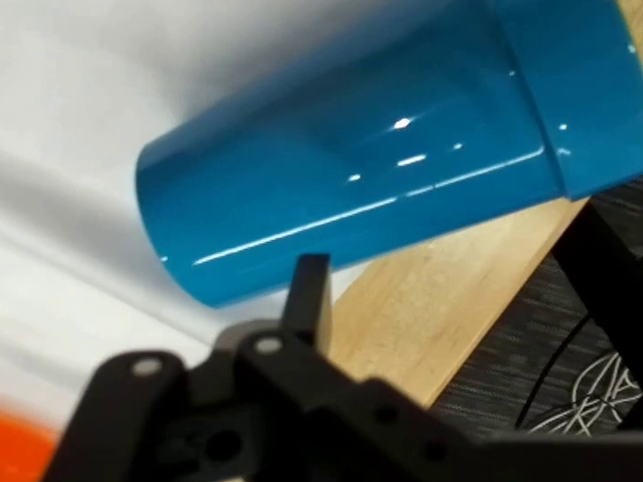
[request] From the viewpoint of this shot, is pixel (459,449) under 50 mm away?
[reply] no
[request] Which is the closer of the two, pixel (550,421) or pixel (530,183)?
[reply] pixel (530,183)
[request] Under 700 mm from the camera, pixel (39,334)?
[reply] yes
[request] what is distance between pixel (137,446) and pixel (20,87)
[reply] about 205 mm
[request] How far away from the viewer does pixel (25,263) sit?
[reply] about 292 mm
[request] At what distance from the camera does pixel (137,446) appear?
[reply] about 93 mm
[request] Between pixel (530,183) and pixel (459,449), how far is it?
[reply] about 119 mm
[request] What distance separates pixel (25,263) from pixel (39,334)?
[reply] about 36 mm
